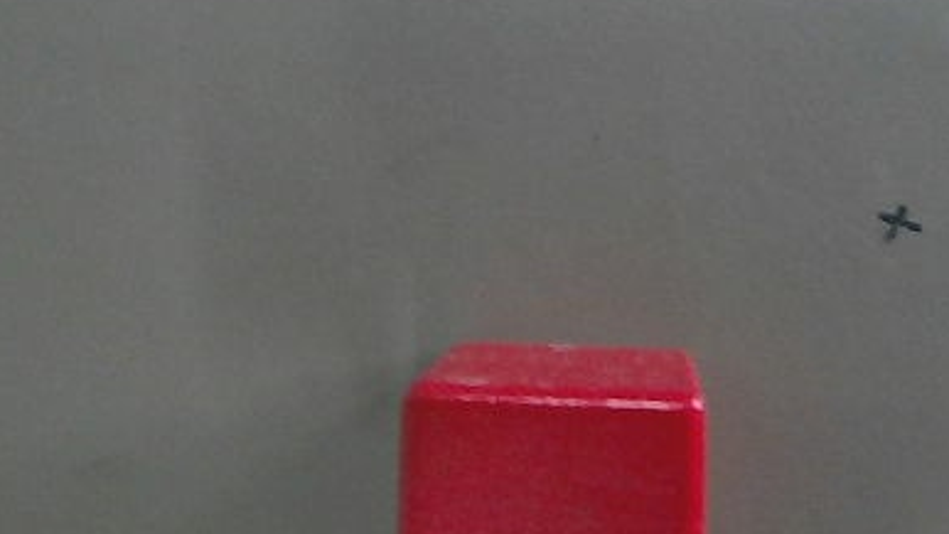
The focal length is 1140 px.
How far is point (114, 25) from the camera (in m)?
0.246
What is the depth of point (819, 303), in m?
0.234
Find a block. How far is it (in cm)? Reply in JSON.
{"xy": [554, 458], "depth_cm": 18.5}
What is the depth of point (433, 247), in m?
0.239
